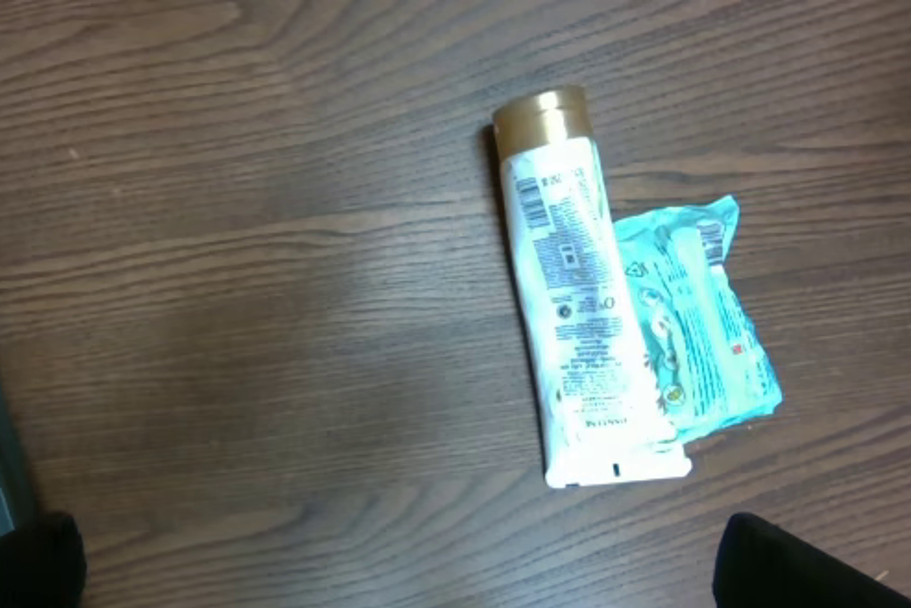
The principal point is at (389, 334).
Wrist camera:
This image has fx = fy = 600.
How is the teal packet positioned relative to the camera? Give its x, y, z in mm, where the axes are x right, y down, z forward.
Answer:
[170, 13, 318]
